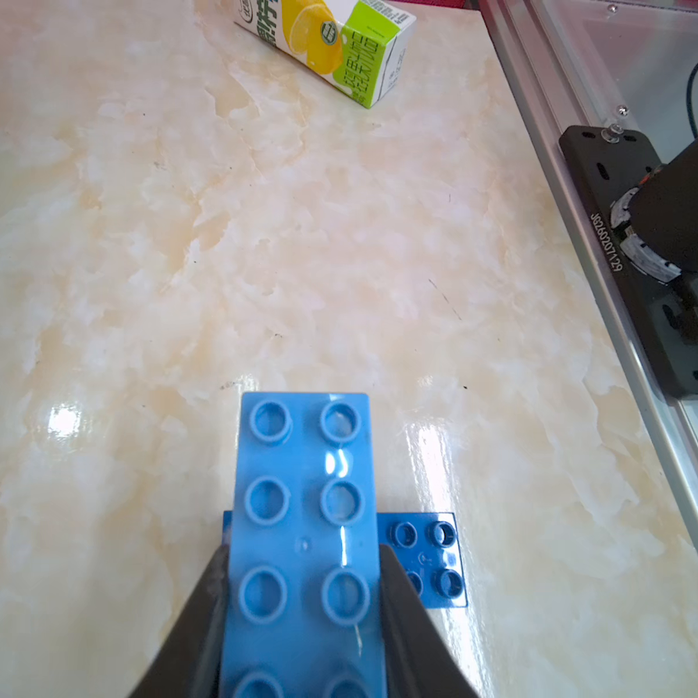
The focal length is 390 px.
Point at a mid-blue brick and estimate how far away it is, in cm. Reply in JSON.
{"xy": [304, 645], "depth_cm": 7.4}
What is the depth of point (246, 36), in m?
0.31
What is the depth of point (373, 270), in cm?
23.2
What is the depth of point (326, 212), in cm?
24.6
